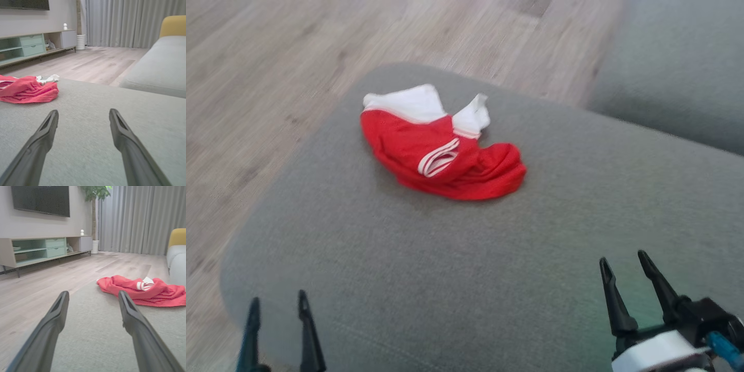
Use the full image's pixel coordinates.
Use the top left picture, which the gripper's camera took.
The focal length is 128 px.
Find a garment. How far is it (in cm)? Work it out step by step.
Location: (23, 89)
Endpoints: (23, 103), (23, 77)
Apparent span = 103 - 77 = 26 px
True span ≈ 7.3 cm
Distance from the camera = focal length * true span / apparent span = 128 * 7.3 / 26 = 35.9 cm
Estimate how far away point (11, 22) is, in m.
2.069
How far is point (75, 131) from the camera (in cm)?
25.1
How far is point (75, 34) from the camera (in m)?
2.875
